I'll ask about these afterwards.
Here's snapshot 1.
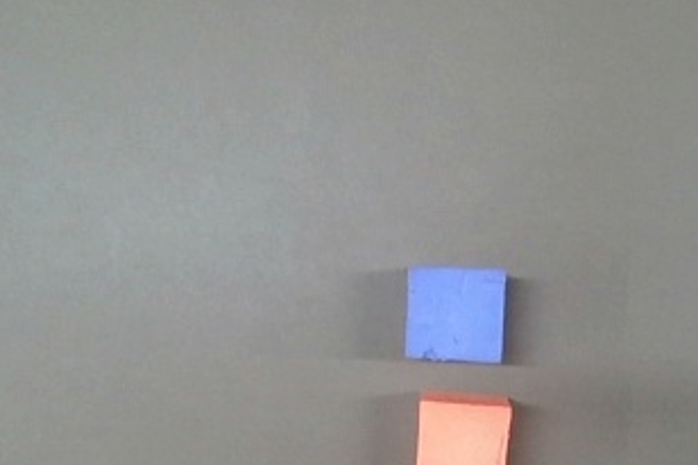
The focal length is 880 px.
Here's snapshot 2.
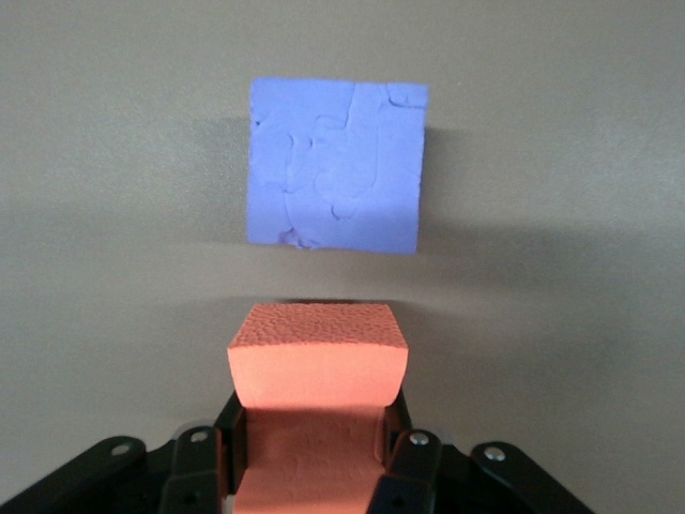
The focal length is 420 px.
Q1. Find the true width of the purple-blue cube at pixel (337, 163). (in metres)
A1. For the purple-blue cube at pixel (337, 163), the width is 0.061 metres.

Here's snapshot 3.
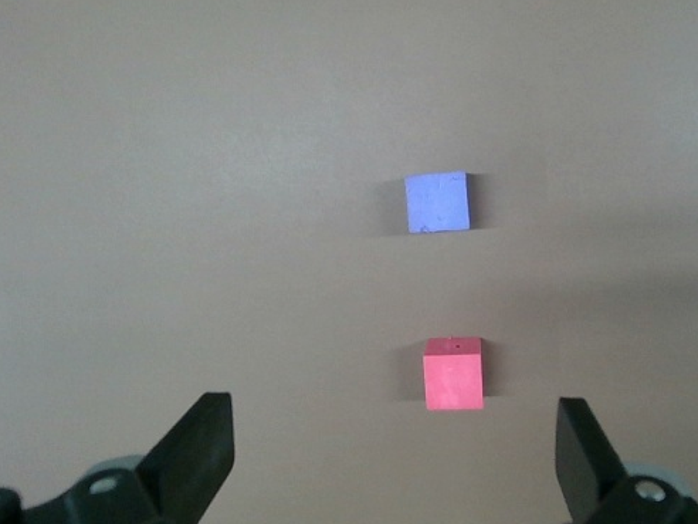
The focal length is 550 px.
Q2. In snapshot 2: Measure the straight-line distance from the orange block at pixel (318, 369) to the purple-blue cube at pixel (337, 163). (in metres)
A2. The actual distance between the orange block at pixel (318, 369) and the purple-blue cube at pixel (337, 163) is close to 0.071 metres.

